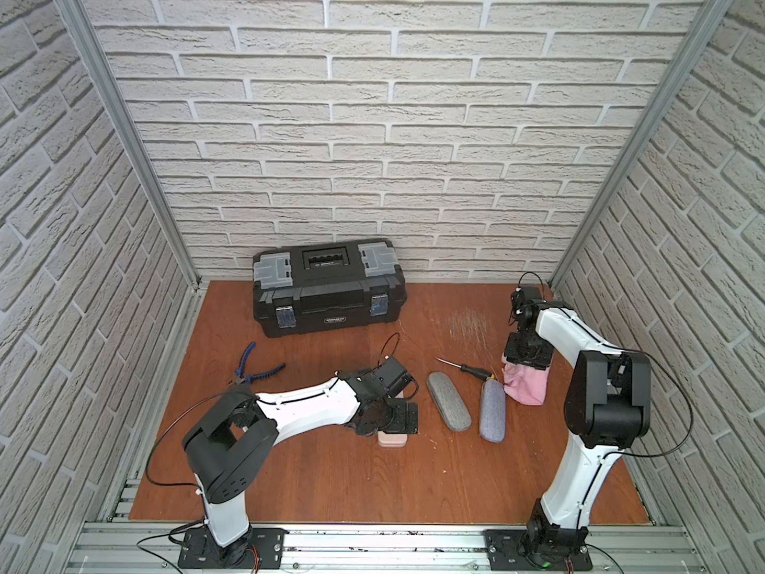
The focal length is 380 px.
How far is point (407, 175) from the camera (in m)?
0.988
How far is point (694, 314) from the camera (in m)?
0.749
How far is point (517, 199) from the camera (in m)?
1.041
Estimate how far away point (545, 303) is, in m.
0.744
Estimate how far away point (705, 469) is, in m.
0.732
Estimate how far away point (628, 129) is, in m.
0.892
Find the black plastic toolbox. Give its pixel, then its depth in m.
(325, 287), 0.974 m
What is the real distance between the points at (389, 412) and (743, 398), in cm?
61.6
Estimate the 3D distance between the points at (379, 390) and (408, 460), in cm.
27.8
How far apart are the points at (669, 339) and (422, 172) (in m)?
0.677
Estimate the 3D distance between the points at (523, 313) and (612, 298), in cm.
41.7
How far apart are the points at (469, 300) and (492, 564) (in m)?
0.709
